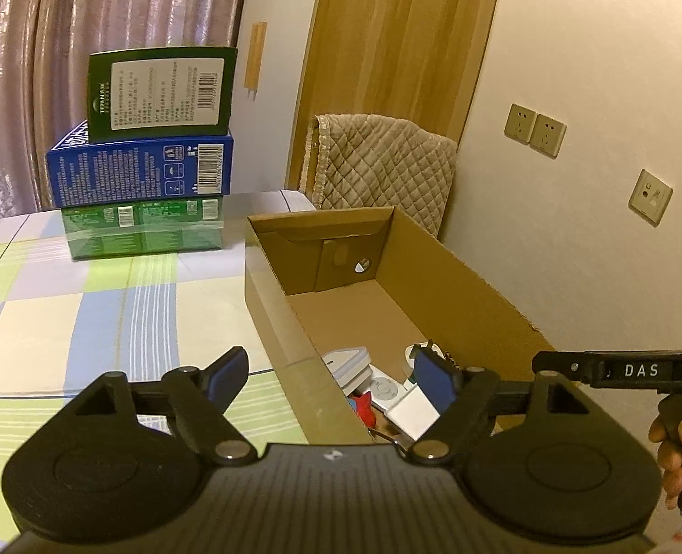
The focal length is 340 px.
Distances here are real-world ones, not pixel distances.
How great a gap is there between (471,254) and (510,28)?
26.38 inches

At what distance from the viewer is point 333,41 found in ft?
1.881

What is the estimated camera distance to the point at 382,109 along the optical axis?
28.46 inches

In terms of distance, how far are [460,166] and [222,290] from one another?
772 millimetres

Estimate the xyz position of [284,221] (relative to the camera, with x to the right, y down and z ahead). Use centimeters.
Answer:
(-6.6, -6.5, 39.1)

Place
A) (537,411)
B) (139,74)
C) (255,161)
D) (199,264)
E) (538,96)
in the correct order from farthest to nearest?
(255,161) → (538,96) → (199,264) → (139,74) → (537,411)

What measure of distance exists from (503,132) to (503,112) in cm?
5.7

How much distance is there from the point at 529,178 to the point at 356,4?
0.572 meters

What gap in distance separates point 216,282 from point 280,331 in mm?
208

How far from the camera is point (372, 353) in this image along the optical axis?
0.417 m

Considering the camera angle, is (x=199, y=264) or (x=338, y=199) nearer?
(x=199, y=264)

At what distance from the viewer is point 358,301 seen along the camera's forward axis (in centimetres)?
49.1

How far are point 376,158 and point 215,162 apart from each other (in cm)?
41.2

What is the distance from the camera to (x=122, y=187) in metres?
0.393

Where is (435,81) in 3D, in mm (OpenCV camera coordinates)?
(243, -493, 733)

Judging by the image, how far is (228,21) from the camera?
1020 millimetres

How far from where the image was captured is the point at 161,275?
449mm

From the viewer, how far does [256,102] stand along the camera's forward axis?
89.7 cm

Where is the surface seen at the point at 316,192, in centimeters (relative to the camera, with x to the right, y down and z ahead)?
(-5.3, -18.3, 71.9)

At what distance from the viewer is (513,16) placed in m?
0.607

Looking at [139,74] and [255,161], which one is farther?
[255,161]

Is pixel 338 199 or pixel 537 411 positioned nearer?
pixel 537 411

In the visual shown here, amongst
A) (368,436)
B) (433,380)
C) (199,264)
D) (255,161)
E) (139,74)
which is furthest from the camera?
(255,161)
